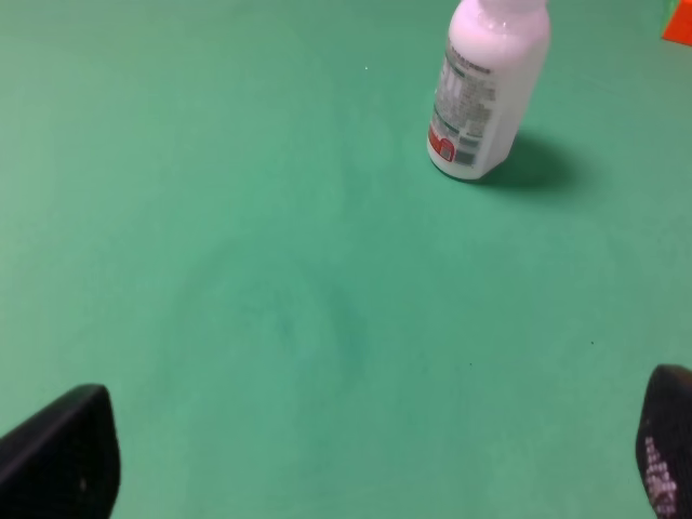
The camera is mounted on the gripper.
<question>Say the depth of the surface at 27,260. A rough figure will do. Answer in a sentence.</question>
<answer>Measured from the camera, the surface at 27,260 is 405 mm away.</answer>
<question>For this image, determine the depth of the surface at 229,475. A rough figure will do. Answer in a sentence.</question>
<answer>In this image, the depth of the surface at 229,475 is roughly 341 mm.</answer>
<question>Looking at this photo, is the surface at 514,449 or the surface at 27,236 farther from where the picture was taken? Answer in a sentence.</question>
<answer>Measured from the camera, the farther of the surface at 514,449 and the surface at 27,236 is the surface at 27,236.</answer>
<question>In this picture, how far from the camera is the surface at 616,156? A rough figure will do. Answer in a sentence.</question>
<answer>As far as I can tell, the surface at 616,156 is 471 mm from the camera.</answer>
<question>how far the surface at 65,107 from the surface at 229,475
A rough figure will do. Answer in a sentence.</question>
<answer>The estimated distance from the surface at 229,475 to the surface at 65,107 is 291 mm.</answer>
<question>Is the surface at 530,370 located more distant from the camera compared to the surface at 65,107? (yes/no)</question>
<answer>no</answer>
